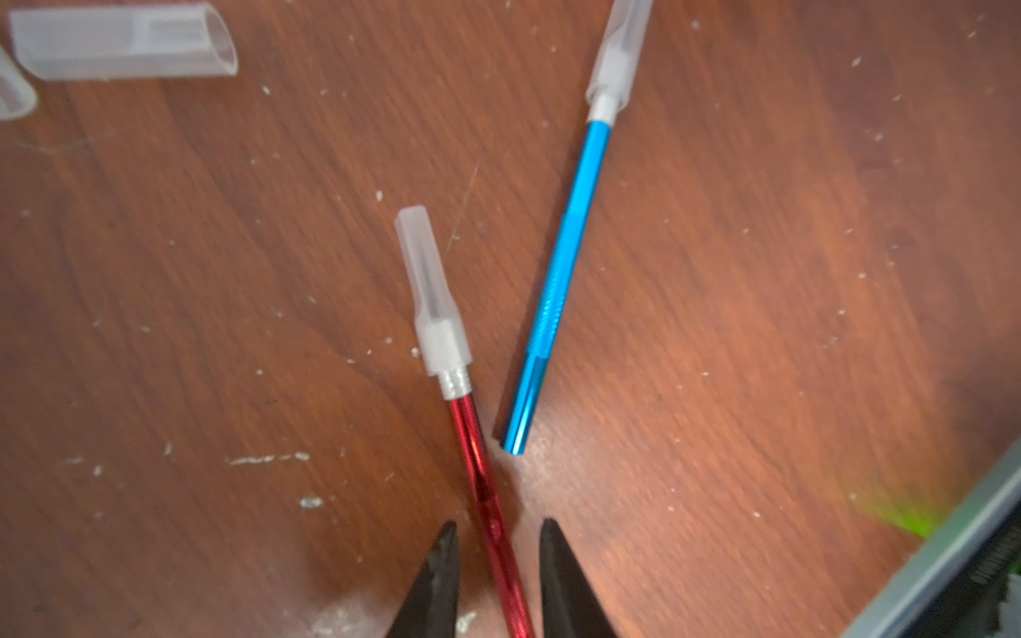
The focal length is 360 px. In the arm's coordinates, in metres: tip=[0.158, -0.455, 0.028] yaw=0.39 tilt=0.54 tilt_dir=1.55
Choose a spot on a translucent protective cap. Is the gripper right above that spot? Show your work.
Translucent protective cap: at (437, 317)
Going straight down, the gripper lands at: (494, 513)
Gap right in the image ~ -0.016 m
Gap up in the image ~ 0.053 m
Image right, in the arm's axes = (cos(yaw), sin(yaw)) = (cos(0.39), sin(0.39)) = (0.925, 0.380)
Image up, in the arm's axes = (-sin(yaw), cos(yaw)) = (-0.380, 0.925)
Move = gap right * image right + gap up * image up = -0.016 * (0.925, 0.380) + 0.053 * (-0.380, 0.925) = (-0.035, 0.043) m
Goal = tip + move = (0.158, -0.455) + (-0.035, 0.043) = (0.123, -0.412) m
Distance to move = sqrt((-0.035)**2 + 0.043**2) = 0.055 m
Lined up (within 0.02 m)? 0.055 >= 0.02, so no
